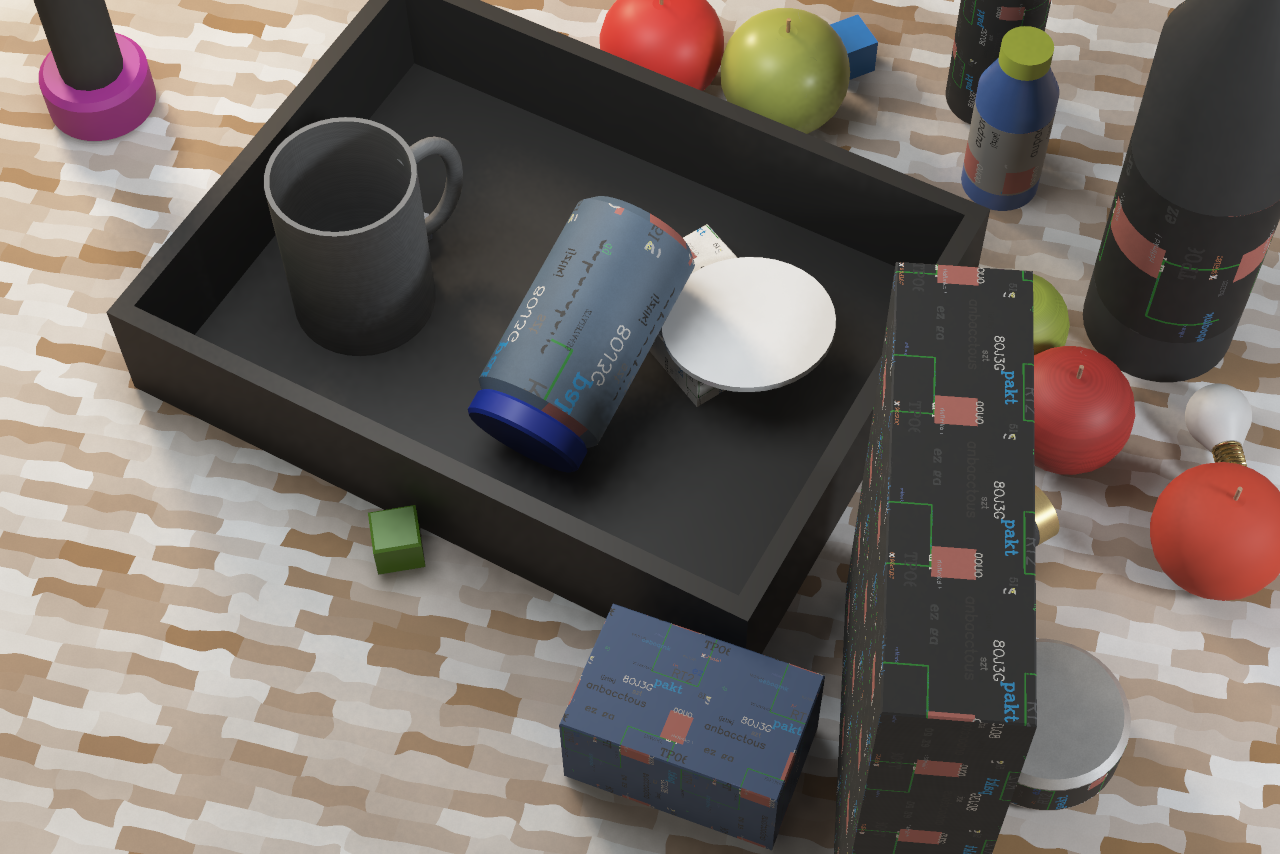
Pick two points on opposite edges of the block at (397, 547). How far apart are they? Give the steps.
Physical span: about 3.4 cm
Endpoints: (391, 509), (401, 570)
Span in the image = sqrt((401 - 391)^2 + (570 - 509)^2) = 62 px
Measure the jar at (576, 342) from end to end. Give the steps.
Physical span: about 15.0 cm
Endpoints: (516, 450), (649, 214)
Span in the image = sqrt((649 - 516)^2 + (450 - 214)^2) = 271 px
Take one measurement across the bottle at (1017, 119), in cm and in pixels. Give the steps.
Physical span: about 4.6 cm
Endpoints: (973, 110), (1051, 126)
Span in the image = sqrt((1051 - 973)^2 + (126 - 110)^2) = 80 px
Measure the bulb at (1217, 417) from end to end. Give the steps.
Physical span: about 4.1 cm
Endpoints: (1213, 457), (1222, 384)
Span in the image = sqrt((1222 - 1213)^2 + (457 - 384)^2) = 74 px
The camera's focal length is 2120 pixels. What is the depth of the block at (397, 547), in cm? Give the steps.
Depth = focal length * physical span / span in the image = 2120 * 3.4 / 62 = 116.3 cm
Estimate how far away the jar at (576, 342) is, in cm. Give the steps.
Depth = focal length * physical span / span in the image = 2120 * 15.0 / 271 = 117.3 cm
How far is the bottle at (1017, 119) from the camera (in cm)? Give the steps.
Depth = focal length * physical span / span in the image = 2120 * 4.6 / 80 = 121.9 cm
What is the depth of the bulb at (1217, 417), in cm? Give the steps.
Depth = focal length * physical span / span in the image = 2120 * 4.1 / 74 = 117.5 cm
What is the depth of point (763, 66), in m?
1.279
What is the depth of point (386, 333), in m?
1.232
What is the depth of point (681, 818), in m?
1.091
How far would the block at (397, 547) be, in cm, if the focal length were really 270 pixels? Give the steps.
Depth = focal length * physical span / span in the image = 270 * 3.4 / 62 = 14.8 cm
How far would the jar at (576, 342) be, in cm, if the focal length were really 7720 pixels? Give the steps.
Depth = focal length * physical span / span in the image = 7720 * 15.0 / 271 = 427.3 cm
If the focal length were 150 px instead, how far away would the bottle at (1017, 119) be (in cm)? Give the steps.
Depth = focal length * physical span / span in the image = 150 * 4.6 / 80 = 8.6 cm
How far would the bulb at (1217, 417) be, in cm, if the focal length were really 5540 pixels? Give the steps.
Depth = focal length * physical span / span in the image = 5540 * 4.1 / 74 = 306.9 cm
